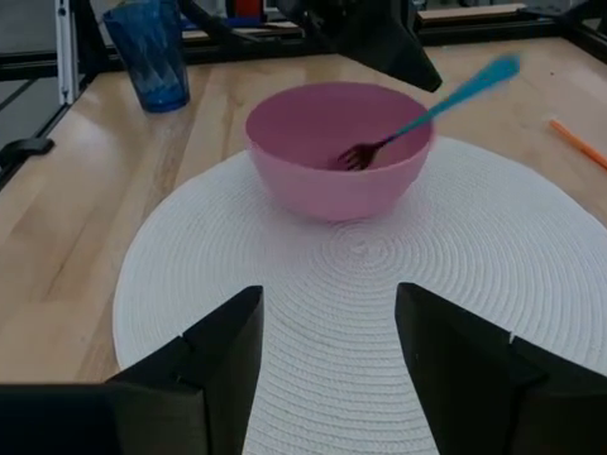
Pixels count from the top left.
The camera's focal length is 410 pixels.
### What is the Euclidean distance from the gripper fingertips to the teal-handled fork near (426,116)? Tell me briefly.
The gap between the jaw tips and the teal-handled fork near (426,116) is about 0.243 metres.

